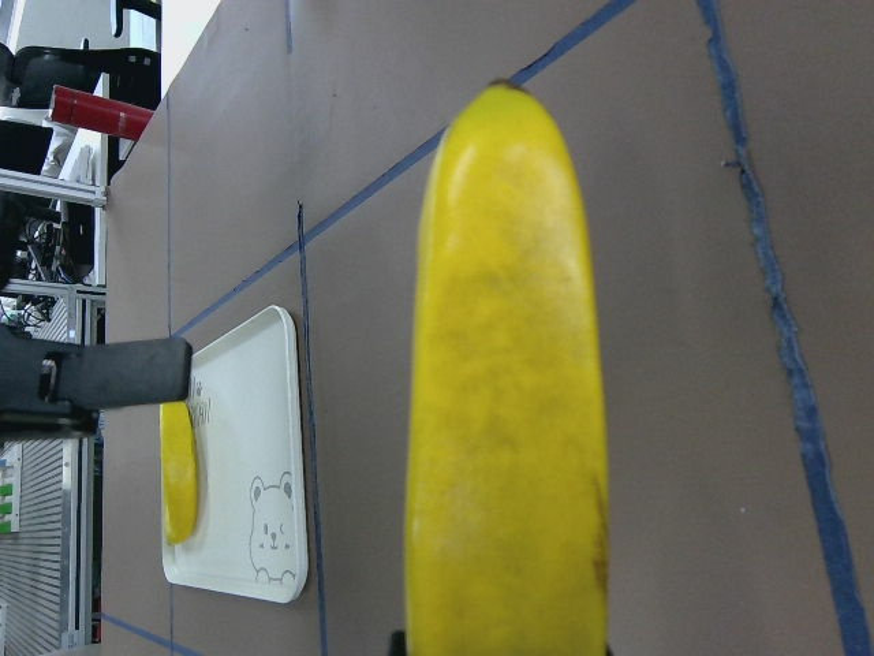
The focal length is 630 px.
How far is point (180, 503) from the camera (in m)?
0.74
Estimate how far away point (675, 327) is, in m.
0.29
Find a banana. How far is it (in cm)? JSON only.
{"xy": [508, 440], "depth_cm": 11.1}
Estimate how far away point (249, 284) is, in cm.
68.6
